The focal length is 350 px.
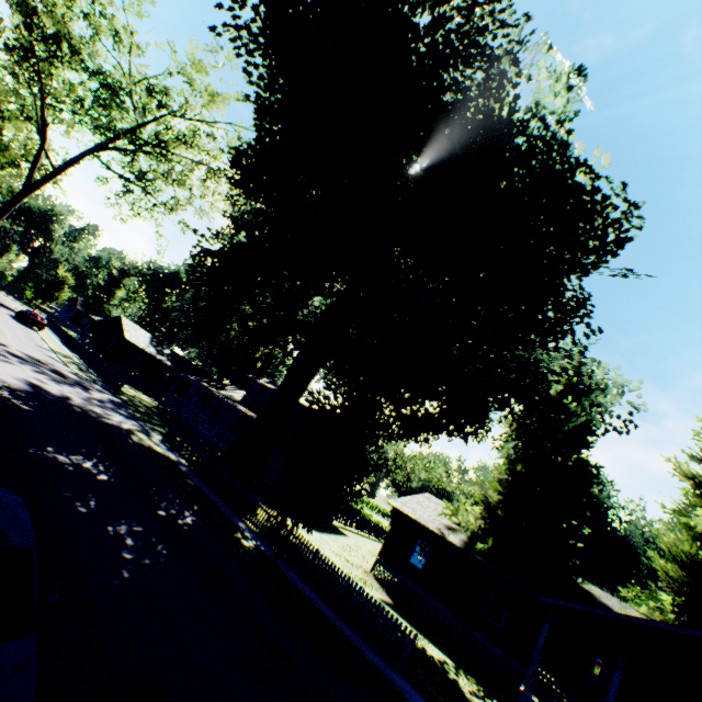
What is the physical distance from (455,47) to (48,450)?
20580 millimetres

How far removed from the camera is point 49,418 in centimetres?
1512

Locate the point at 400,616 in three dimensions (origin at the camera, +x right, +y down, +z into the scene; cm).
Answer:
(257, 1368, 1805)

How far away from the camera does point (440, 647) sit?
17.1 m

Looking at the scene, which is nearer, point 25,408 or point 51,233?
point 25,408

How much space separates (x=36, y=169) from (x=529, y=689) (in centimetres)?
4122

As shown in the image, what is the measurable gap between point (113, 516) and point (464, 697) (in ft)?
45.8

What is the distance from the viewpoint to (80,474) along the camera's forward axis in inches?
463

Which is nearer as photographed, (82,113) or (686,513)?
(82,113)

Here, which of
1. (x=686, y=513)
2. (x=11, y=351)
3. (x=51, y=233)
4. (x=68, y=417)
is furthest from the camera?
(x=51, y=233)

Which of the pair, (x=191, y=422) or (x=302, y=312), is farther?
(x=191, y=422)

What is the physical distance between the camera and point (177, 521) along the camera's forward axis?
1280 cm

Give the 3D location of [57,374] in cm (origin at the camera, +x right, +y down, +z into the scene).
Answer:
(-2031, 163, 2430)

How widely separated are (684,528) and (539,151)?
30.5 meters

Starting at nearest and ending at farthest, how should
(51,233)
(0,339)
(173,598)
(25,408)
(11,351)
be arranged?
(173,598)
(25,408)
(11,351)
(0,339)
(51,233)

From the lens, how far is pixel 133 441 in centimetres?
1948

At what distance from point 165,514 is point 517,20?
2209 centimetres

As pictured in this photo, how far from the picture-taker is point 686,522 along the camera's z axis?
26.7 meters

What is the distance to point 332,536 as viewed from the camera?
27.7 metres

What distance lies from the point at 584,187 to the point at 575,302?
16.3ft

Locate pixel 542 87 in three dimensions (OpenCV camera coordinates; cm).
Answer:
(856, -1180, 1570)

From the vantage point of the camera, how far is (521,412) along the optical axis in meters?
22.9

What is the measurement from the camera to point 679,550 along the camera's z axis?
2516cm
